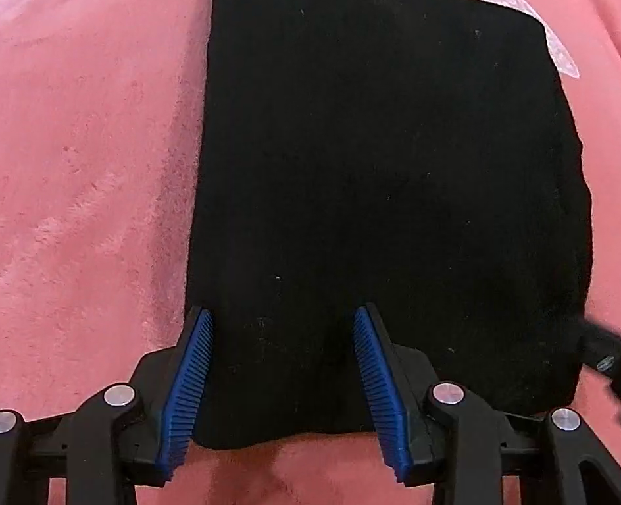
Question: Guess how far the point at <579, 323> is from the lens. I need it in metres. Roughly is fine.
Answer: Roughly 0.16 m.

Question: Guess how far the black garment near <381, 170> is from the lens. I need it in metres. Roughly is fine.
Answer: Roughly 0.16 m.

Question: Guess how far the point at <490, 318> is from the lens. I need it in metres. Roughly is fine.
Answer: Roughly 0.16 m.

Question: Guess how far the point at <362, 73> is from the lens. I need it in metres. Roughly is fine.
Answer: Roughly 0.17 m.

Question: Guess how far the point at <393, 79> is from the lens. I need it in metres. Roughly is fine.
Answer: Roughly 0.17 m.

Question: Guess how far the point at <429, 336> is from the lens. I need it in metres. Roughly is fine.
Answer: Roughly 0.16 m.

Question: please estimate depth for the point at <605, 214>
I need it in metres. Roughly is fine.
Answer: About 0.23 m from the camera.

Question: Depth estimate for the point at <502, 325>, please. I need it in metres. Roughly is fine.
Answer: Approximately 0.16 m.

